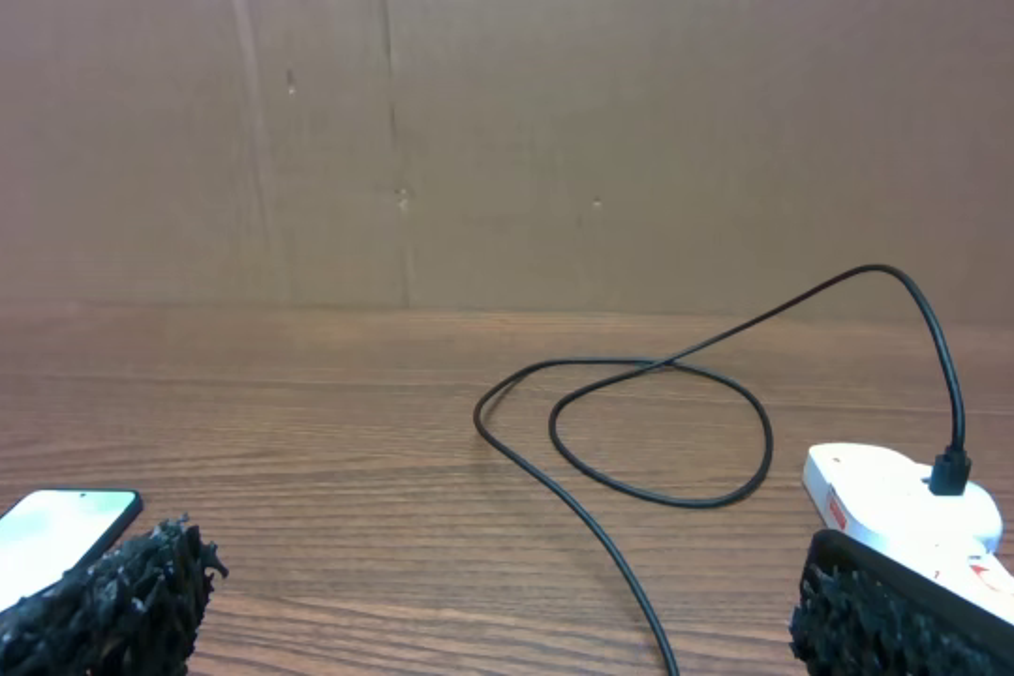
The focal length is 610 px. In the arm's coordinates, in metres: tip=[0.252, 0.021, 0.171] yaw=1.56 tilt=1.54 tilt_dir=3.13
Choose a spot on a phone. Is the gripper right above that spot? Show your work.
Phone: at (61, 526)
Where the gripper would land: below the picture
Gap right in the picture ≈ -0.265 m
Gap up in the picture ≈ 0.192 m
Picture right, in the arm's axes = (cos(yaw), sin(yaw)) = (cos(1.56), sin(1.56)) = (0.011, 1.000)
Picture up, in the arm's axes = (-sin(yaw), cos(yaw)) = (-1.000, 0.011)
Move = gap right × picture right + gap up × picture up = -0.265 × (0.011, 1.000) + 0.192 × (-1.000, 0.011) = (-0.195, -0.263) m
Target = tip + move = (0.252, 0.021) + (-0.195, -0.263) = (0.057, -0.242) m
Length of the move = √((-0.195)² + (-0.263)²) = 0.327 m
Lined up (within 0.02 m)? 0.327 ≥ 0.02, so no
